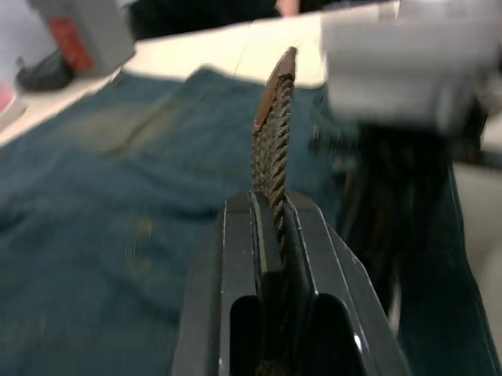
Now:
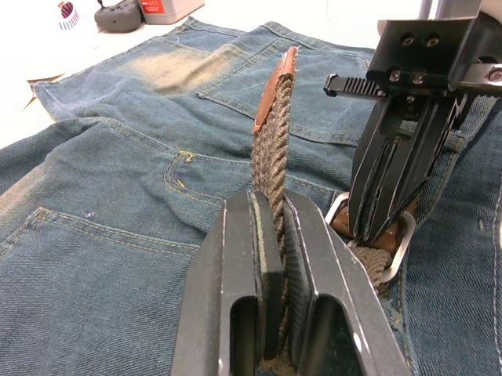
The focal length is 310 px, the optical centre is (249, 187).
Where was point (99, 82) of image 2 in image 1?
[30, 155]
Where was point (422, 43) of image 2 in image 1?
moved
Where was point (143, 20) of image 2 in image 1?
[72, 75]
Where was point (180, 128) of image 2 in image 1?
[133, 197]
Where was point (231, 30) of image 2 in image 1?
[168, 79]
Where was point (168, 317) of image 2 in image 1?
out of view
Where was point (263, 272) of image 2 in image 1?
on the gripper
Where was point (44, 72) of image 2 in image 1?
out of view
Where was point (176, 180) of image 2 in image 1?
[140, 259]
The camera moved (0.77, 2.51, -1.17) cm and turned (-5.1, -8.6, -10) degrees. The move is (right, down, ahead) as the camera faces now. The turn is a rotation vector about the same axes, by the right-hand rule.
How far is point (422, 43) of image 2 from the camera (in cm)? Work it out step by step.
In image 1: it moved, so can't triangulate
Depth by eye ≈ 13.0 cm
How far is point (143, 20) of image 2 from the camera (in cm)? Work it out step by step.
In image 1: (72, 75)
Lens distortion: small
With the camera's turn undone = (72, 75) rotated by (5.1, 8.6, 10) degrees = (147, 27)
Shift in y = 27 - 20 = 7 px, too small to triangulate
Depth by eye ≈ 59.1 cm
